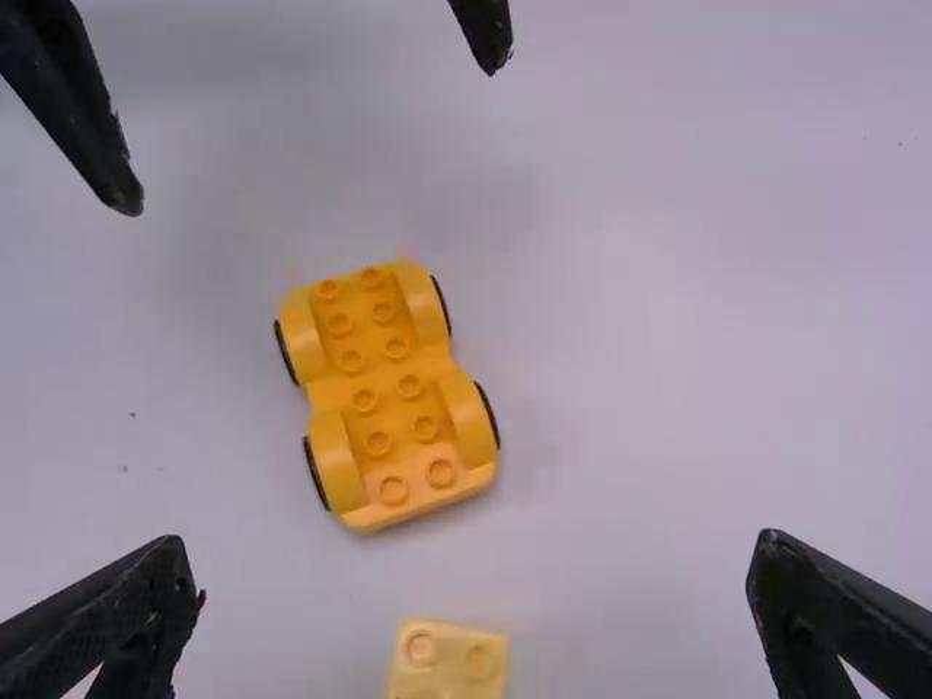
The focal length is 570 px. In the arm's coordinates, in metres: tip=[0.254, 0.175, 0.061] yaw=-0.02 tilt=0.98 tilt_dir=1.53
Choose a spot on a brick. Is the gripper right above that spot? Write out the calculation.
Brick: pixel (449, 663)
Where the gripper would land: (464, 623)
Offset right in the picture ≈ -0.005 m
Offset up in the picture ≈ -0.011 m
Picture right, in the arm's axes = (cos(yaw), sin(yaw)) = (cos(-0.02), sin(-0.02)) = (1.000, -0.020)
Picture up, in the arm's axes = (-sin(yaw), cos(yaw)) = (0.020, 1.000)
Move = offset right × picture right + offset up × picture up = -0.005 × (1.000, -0.020) + (-0.011) × (0.020, 1.000) = (-0.005, -0.011) m
Goal = tip + move = (0.254, 0.175) + (-0.005, -0.011) = (0.249, 0.164) m
Length of the move = √((-0.005)² + (-0.011)²) = 0.012 m
Lined up (within 0.02 m)? 0.012 < 0.02, so yes
